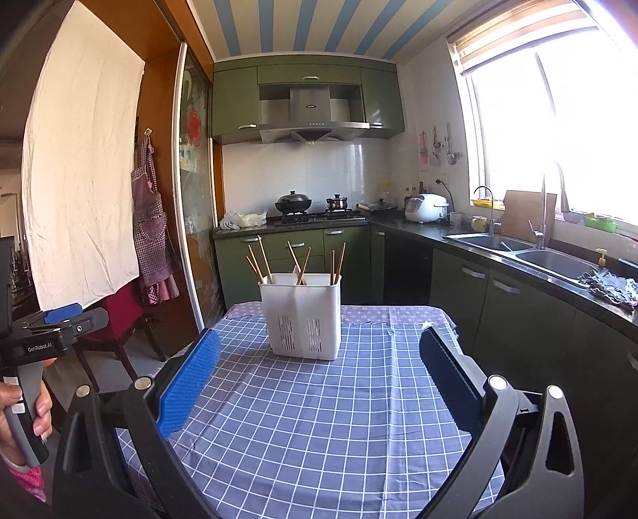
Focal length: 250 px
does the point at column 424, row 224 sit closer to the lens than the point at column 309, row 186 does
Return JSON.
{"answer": true}
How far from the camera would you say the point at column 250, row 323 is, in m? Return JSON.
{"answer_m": 0.62}
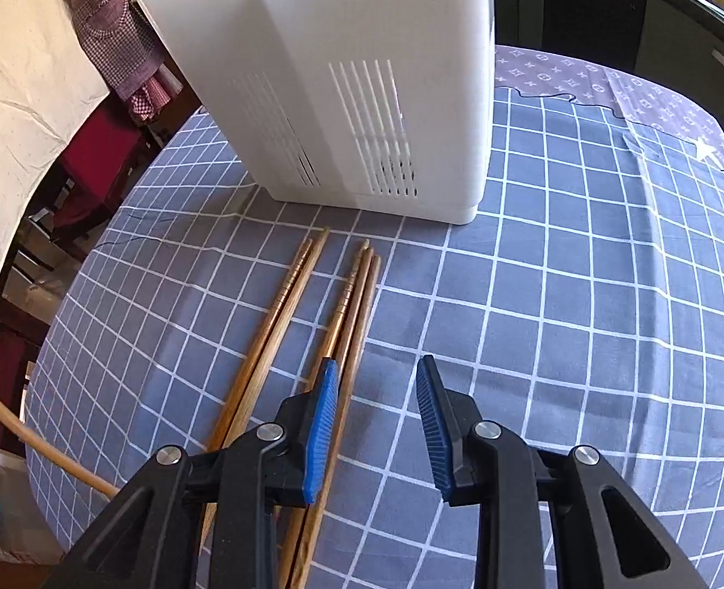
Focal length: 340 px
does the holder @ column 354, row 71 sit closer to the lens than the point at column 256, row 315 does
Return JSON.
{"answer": true}
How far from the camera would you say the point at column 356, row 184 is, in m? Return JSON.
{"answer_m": 0.17}
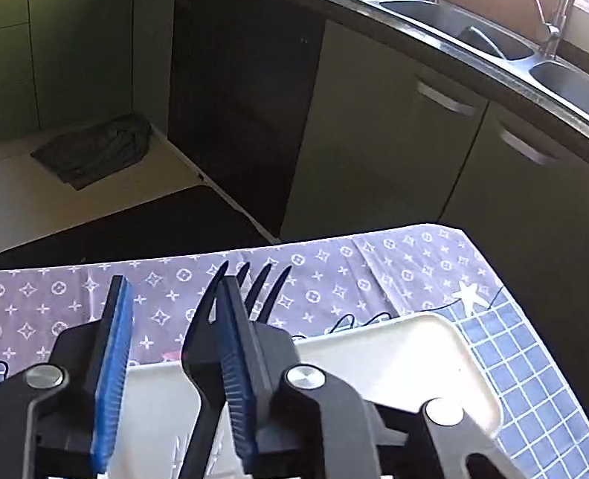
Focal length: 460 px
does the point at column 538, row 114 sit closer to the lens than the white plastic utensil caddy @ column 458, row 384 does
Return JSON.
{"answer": false}
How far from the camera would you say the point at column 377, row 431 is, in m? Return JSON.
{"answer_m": 0.08}
